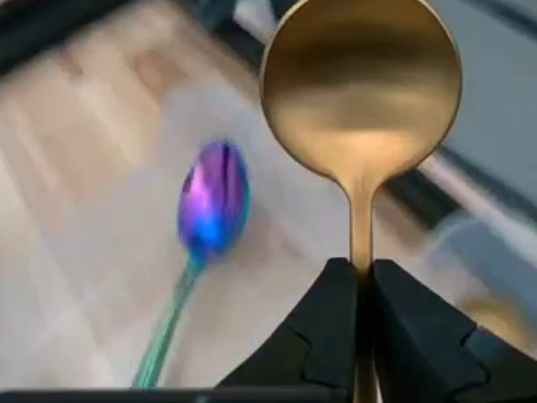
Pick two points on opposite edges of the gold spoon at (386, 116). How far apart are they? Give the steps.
True size ≈ 3.6 cm
Endpoints: (302, 163), (459, 76)
Size in pixels = √((459 − 302)² + (163 − 76)²) = 179 px
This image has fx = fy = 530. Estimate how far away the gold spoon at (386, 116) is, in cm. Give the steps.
Depth = focal length × true size / size in pixels = 530 × 3.6 / 179 = 10.7 cm
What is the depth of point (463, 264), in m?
0.287
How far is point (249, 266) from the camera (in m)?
0.304
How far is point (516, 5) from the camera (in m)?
1.595
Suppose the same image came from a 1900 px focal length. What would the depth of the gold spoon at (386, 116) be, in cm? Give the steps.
Depth = focal length × true size / size in pixels = 1900 × 3.6 / 179 = 38.2 cm
